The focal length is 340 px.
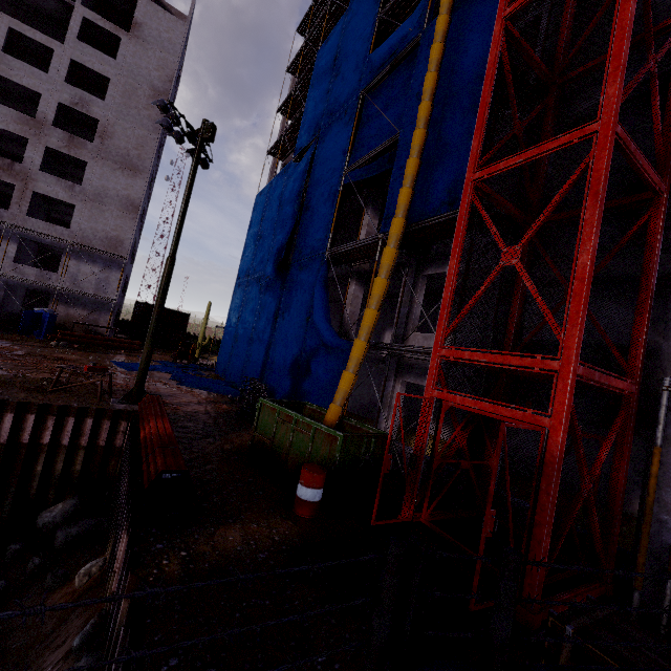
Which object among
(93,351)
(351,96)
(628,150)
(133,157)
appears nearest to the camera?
(628,150)

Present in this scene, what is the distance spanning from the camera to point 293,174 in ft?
69.8

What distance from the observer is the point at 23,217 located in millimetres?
27719

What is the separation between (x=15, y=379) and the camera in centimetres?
1284

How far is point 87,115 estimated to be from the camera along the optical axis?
97.5 ft

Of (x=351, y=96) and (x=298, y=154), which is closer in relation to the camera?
(x=351, y=96)

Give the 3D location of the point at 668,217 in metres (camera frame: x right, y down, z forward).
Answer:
(6.82, -2.42, 6.88)

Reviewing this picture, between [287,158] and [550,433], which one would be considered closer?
[550,433]

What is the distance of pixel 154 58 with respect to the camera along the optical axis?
31922mm

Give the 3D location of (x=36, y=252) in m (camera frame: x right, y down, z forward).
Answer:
(-30.31, -8.44, 33.97)

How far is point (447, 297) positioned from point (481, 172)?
2.83m

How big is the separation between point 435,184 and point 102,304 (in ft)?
105

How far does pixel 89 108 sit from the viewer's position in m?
29.6

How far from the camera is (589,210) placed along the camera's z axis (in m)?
5.32

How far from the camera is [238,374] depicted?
74.5 feet

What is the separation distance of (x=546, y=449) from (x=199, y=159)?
48.2ft

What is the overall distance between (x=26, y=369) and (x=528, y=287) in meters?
19.4

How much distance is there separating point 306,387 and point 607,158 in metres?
11.5

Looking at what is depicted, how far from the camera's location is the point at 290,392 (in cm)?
1541

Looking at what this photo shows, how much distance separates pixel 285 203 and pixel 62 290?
22646 mm

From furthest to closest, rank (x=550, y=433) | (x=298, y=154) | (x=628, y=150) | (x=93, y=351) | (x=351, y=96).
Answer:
(x=93, y=351)
(x=298, y=154)
(x=351, y=96)
(x=628, y=150)
(x=550, y=433)

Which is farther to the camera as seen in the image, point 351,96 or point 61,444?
point 351,96

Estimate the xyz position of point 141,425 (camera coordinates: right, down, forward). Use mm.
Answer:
(-5349, 2465, 9227)
